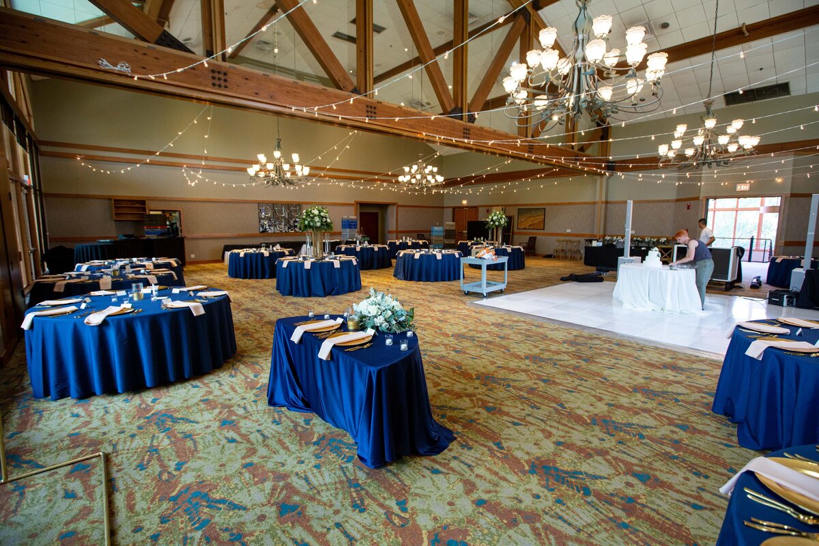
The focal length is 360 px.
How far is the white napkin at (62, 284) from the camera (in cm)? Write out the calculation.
Edge pixels: (54, 285), (83, 280)
True span ≈ 39.4 cm
Span in pixels = sqrt((83 - 54)^2 + (285 - 280)^2) = 29 px
Distance from the camera = focal length * true span / span in pixels = 360 * 39.4 / 29 = 489.1 cm
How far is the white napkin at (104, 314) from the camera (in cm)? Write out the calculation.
Edge pixels: (85, 324), (129, 306)
True span ≈ 40.3 cm
Span in pixels = sqrt((129 - 85)^2 + (324 - 306)^2) = 48 px
Distance from the camera = focal length * true span / span in pixels = 360 * 40.3 / 48 = 302.2 cm
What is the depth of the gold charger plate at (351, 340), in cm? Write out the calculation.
Edge pixels: (334, 343), (372, 336)
True span ≈ 26.5 cm
Span in pixels = sqrt((372 - 334)^2 + (343 - 336)^2) = 39 px
Distance from the camera = focal length * true span / span in pixels = 360 * 26.5 / 39 = 244.6 cm
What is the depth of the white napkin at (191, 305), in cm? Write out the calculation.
Edge pixels: (162, 305), (204, 310)
True span ≈ 40.6 cm
Span in pixels = sqrt((204 - 162)^2 + (310 - 305)^2) = 42 px
Distance from the camera = focal length * true span / span in pixels = 360 * 40.6 / 42 = 348.0 cm
